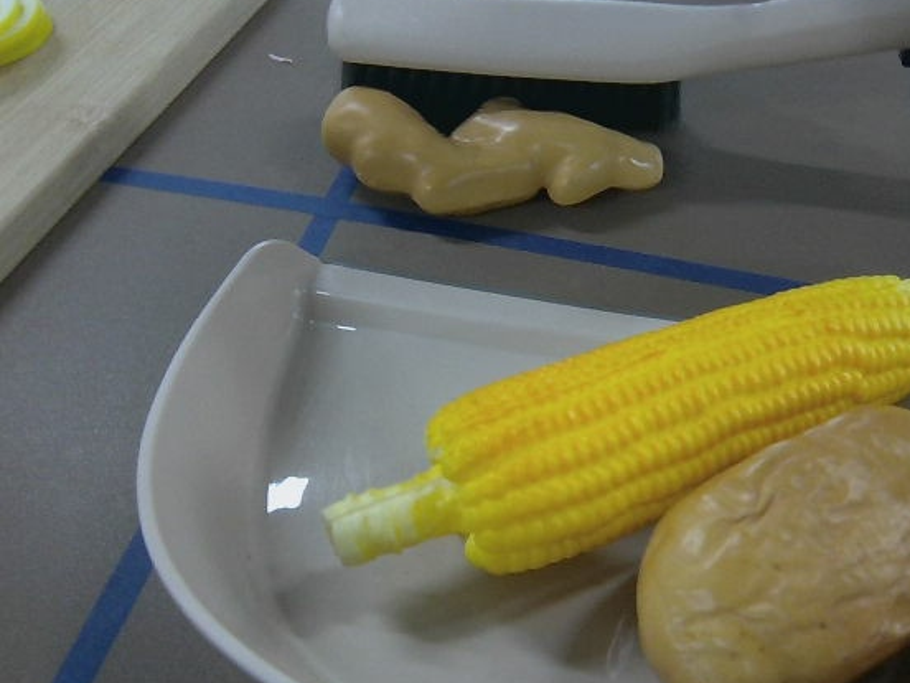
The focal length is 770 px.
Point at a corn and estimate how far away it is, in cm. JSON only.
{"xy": [572, 451], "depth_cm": 18.2}
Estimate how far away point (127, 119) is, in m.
0.32
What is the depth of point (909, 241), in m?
0.30
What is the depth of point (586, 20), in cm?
27.4
